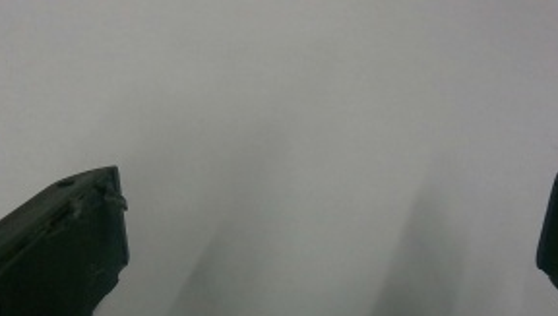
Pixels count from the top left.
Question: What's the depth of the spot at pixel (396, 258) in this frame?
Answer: 128mm.

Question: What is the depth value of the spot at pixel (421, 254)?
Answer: 129mm.

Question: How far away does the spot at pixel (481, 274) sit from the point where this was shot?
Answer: 128mm.

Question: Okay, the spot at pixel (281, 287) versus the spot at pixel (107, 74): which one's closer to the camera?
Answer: The spot at pixel (281, 287).

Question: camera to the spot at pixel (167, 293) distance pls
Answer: 119mm.

